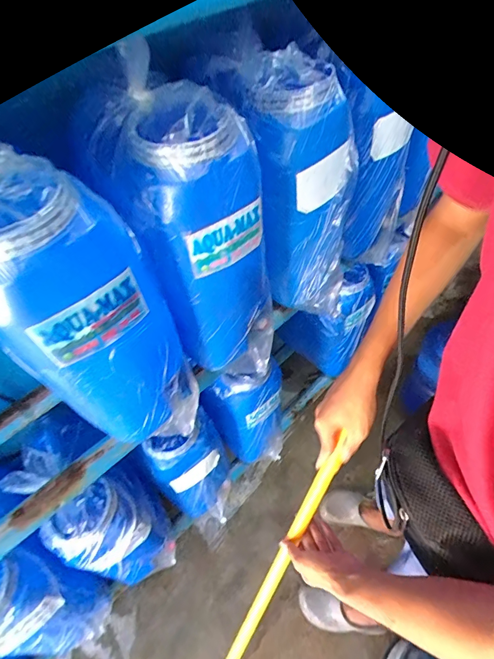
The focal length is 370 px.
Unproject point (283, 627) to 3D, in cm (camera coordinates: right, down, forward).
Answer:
(10.2, 83.0, 104.4)

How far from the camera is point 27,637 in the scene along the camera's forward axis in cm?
68.6

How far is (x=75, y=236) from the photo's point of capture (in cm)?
35.5

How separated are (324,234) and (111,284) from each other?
15.75 inches

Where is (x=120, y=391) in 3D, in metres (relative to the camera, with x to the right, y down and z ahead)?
(-0.171, 0.083, 0.507)

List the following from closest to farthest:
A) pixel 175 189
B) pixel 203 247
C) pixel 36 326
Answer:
pixel 36 326, pixel 175 189, pixel 203 247

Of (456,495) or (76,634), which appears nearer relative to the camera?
(456,495)

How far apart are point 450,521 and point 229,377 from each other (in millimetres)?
518

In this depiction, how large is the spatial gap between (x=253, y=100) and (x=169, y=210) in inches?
8.53

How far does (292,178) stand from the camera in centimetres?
54.8

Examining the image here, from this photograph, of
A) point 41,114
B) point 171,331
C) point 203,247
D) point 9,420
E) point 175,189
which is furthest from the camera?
point 9,420

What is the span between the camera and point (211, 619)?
105.9 cm

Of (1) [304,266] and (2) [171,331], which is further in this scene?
(1) [304,266]

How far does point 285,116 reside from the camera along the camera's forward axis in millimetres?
499

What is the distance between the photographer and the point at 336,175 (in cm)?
59.8

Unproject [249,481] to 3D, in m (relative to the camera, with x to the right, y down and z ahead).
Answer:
(0.009, 0.520, 1.278)

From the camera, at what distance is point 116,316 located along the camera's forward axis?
16.91 inches

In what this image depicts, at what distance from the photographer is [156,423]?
612 mm

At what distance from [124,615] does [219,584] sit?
280 millimetres

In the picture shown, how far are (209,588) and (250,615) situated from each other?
0.568 meters

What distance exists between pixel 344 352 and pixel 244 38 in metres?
0.849

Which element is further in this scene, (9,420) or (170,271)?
(9,420)

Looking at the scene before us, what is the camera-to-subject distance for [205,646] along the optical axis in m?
1.003
